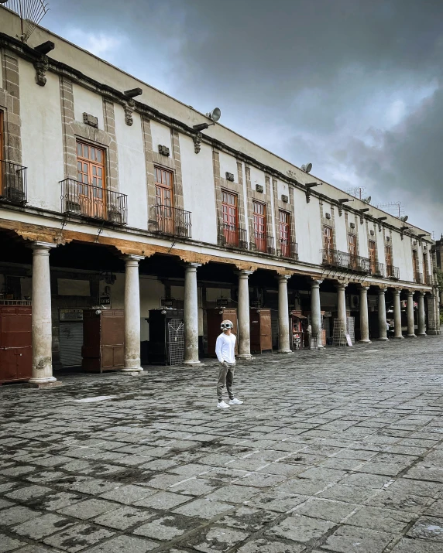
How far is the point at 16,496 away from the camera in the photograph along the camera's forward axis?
4.37 m

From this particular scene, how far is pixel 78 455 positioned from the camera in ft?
18.9

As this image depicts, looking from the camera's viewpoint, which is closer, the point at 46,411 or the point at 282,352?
the point at 46,411

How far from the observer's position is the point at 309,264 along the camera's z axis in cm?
2603

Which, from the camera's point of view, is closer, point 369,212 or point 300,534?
point 300,534

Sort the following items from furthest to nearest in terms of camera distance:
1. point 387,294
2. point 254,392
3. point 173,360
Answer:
1. point 387,294
2. point 173,360
3. point 254,392

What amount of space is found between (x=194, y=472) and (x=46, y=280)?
9237 millimetres

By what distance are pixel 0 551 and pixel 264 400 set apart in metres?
6.59

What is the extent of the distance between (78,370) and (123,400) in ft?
25.2

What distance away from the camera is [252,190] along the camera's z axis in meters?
22.2

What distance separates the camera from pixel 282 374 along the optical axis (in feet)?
47.5

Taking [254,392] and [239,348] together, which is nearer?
[254,392]

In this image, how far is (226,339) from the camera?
8883 mm

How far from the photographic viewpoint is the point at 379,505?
383 centimetres

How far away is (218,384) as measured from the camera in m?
8.79

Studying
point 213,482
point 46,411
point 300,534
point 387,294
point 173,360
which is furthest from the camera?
point 387,294

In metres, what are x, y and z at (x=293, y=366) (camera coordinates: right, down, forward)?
(2.47, 3.06, 17.33)

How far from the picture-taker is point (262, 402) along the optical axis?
30.1ft

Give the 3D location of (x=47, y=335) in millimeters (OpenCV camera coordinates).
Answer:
(-4400, 1490, 12867)

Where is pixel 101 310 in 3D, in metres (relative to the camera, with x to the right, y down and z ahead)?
(-3.78, 1.07, 15.95)

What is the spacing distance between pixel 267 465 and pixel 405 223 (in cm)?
4011

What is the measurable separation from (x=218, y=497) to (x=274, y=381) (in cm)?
865

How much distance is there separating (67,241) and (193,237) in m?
5.67
